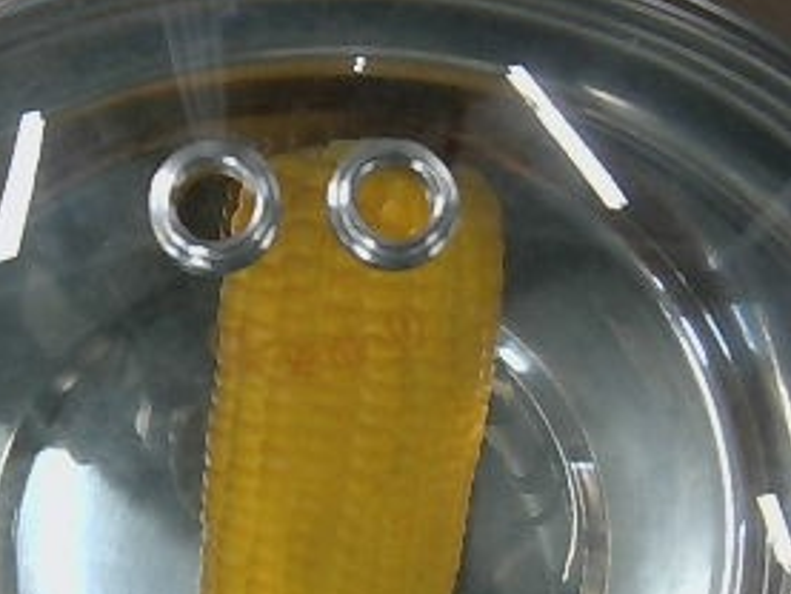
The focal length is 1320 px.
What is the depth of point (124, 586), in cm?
27.9
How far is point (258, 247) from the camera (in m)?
0.219
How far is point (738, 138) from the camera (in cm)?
18.6
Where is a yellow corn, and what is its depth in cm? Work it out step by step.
Pixel: (349, 366)
Edges: (213, 406), (481, 430)
Span in the image = sqrt((481 - 213)^2 + (430 - 406)^2) = 269 px
True span: about 4.8 cm
Distance = focal length * true span / span in the image = 1320 * 4.8 / 269 = 23.6 cm
